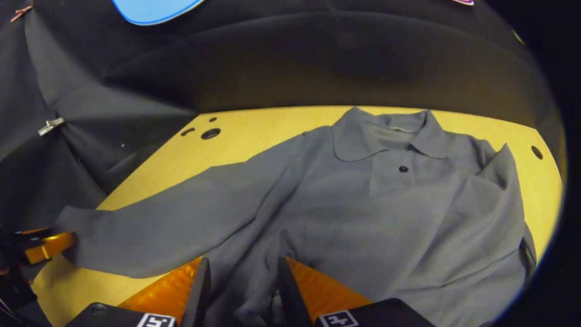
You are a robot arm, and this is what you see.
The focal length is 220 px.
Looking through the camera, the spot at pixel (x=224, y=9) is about 33.3cm away.
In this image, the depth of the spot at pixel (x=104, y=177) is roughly 60.2cm.
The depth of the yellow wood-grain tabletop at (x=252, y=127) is 52.5cm.
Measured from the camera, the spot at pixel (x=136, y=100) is 56.4cm away.
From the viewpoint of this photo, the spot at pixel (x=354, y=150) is 36.8cm away.
